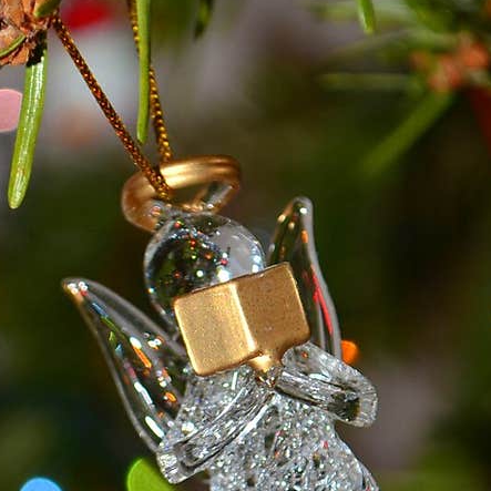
From where the picture was taken, the angel's glass head at (196,256) is about 0.240 metres away.
Looking through the camera, the angel's glass wing at (134,358) is about 0.253 metres away.
The distance from the glass angel ornament at (275,466) to the angel's glass head at (196,256) is 0.029 metres.
The Euclidean distance from the angel's glass wing at (134,358) to the angel's gold halo at (181,178) measures 0.028 metres.
From the lens, the angel's gold halo at (181,178) is about 0.235 metres away.
The distance between the lens and the point at (167,216) is 0.241 metres.
